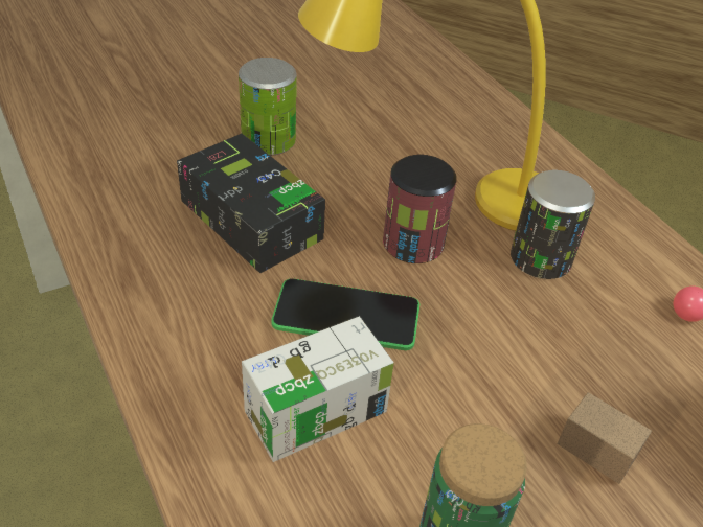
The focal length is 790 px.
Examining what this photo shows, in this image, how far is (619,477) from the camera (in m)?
0.73

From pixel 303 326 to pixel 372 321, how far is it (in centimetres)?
7.5

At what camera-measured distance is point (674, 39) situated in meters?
2.66

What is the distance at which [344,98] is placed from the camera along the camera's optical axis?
3.869 feet

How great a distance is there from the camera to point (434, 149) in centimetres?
110.1

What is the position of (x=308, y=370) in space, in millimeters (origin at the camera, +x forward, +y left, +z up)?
(711, 39, -96)

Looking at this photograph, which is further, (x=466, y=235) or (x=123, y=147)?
(x=123, y=147)

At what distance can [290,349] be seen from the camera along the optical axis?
0.73 meters

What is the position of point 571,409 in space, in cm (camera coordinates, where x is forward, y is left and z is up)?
(79.4, -22.1, -14.7)

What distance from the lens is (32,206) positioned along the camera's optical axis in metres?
1.95

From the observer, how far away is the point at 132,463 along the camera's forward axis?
178.4cm

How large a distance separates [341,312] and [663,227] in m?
0.45

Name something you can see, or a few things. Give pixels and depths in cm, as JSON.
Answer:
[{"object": "phone", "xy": [342, 304], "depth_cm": 86.7}, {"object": "ball", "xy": [692, 303], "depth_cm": 86.5}, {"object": "box", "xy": [251, 201], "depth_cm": 89.8}, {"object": "can", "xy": [418, 208], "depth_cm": 86.9}]

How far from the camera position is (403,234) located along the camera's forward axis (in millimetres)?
902

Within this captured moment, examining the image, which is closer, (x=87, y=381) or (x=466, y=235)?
(x=466, y=235)

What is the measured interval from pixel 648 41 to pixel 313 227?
2192 mm

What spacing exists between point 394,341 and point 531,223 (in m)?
0.21
